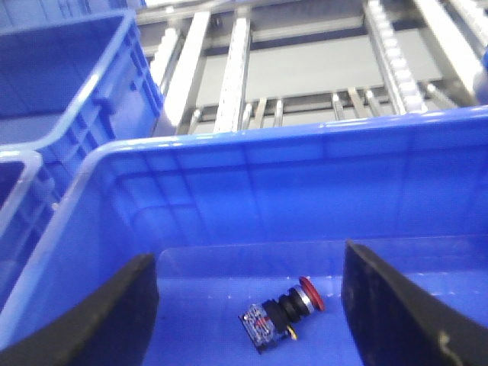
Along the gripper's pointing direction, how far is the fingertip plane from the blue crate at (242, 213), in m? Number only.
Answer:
0.256
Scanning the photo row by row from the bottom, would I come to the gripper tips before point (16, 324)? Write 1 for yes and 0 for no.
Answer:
0
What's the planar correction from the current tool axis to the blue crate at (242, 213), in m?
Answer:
left: 0.004, down: 0.105
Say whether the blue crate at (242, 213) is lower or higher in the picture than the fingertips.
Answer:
higher
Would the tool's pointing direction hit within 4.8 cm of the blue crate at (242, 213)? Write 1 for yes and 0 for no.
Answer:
0
